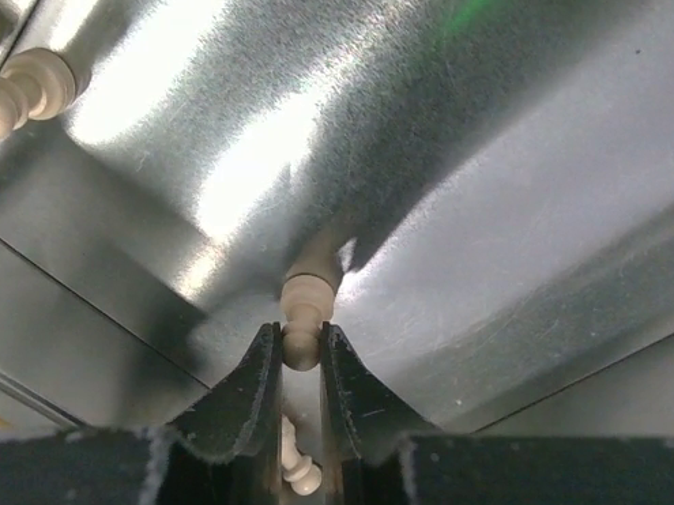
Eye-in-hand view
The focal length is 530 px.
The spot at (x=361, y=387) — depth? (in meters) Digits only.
0.096
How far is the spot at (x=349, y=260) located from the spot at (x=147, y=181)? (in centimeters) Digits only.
6.0
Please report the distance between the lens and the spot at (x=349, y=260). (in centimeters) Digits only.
15.3
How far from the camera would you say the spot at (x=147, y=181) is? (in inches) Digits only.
5.7
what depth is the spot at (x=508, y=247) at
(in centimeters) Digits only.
14.7
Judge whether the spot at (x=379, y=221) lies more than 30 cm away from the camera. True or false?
False.
